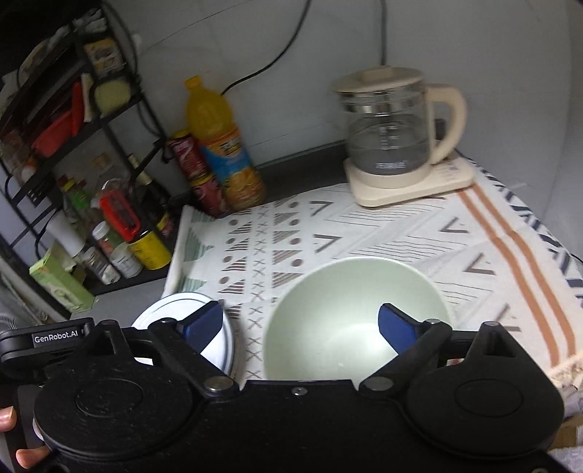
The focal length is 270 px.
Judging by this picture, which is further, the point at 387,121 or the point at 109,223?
the point at 109,223

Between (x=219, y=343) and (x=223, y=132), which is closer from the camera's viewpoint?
(x=219, y=343)

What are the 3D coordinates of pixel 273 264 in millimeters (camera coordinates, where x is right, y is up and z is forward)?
(-39, -37, 414)

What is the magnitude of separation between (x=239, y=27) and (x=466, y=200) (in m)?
0.50

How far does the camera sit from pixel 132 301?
462 mm

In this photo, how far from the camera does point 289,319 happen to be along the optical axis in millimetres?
234

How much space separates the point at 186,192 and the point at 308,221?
0.29m

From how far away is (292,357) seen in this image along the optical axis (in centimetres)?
23.1

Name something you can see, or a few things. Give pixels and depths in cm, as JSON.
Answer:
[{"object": "matt woven cloth", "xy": [364, 237], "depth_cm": 39.8}, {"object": "kettle", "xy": [390, 146], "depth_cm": 36.2}]

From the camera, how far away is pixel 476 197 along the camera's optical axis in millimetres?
381

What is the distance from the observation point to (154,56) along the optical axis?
0.38 m

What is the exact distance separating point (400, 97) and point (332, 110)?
21.1 centimetres

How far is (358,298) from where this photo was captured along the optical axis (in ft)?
0.83

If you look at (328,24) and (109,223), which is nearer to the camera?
(328,24)

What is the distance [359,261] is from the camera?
0.24 m

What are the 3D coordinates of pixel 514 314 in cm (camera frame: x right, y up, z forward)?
(25.5, -8.9, 23.8)

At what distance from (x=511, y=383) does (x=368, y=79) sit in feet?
1.33

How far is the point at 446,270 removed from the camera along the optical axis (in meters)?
0.31
